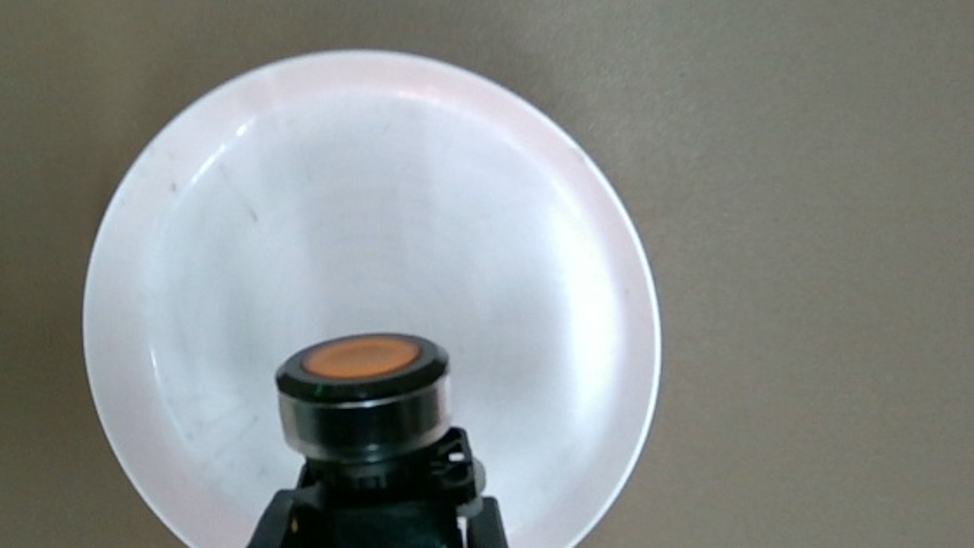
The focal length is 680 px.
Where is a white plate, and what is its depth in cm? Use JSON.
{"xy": [340, 192], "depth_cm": 21.9}
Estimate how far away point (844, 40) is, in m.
0.202
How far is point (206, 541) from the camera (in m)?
0.231
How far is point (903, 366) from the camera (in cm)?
21.7
